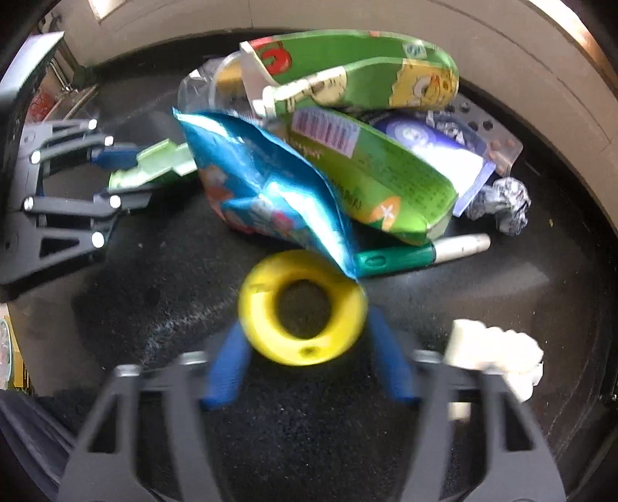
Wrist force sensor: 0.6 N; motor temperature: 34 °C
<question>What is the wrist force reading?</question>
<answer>0.6 N</answer>
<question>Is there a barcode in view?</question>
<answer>Yes, there is a barcode on a green package.</answer>
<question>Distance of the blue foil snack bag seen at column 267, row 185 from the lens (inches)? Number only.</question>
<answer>3.7</answer>
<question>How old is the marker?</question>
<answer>I can't tell the marker's age from a photo.</answer>
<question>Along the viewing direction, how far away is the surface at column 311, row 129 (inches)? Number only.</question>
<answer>4.4</answer>
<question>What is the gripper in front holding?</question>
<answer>It is holding a yellow ring between its blue fingertips.</answer>
